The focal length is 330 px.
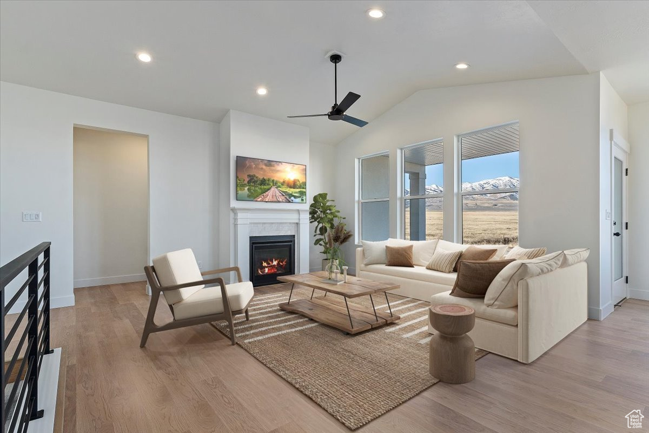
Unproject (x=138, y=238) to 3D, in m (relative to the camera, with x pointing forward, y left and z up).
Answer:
(6.14, 3.46, -0.42)

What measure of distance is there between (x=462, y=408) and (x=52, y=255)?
16.8ft

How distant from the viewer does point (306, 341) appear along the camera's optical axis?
3.09 meters

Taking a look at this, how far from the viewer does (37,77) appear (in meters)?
4.13

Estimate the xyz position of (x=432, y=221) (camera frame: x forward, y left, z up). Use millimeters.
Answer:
(5668, -1855, -79)

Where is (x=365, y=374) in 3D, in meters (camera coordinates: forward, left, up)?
(2.43, -0.30, -1.17)

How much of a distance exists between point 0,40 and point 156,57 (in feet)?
4.82

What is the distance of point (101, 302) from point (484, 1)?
578 cm

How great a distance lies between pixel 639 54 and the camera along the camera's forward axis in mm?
3430

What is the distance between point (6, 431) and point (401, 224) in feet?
18.0

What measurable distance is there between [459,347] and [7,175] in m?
5.45

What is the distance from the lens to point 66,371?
253cm

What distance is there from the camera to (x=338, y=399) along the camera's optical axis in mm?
2121

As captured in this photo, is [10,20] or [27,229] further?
[27,229]

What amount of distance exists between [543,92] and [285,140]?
13.4 ft

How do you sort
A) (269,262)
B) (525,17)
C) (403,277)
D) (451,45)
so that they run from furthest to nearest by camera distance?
(269,262) → (403,277) → (451,45) → (525,17)

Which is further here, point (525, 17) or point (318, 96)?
point (318, 96)

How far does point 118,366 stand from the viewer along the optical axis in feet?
8.62

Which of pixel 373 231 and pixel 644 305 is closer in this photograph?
pixel 644 305

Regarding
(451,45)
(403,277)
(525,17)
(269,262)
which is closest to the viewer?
(525,17)

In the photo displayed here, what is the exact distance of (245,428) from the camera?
185 cm

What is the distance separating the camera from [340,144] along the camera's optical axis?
7.42 m

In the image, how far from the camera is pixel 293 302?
14.0ft
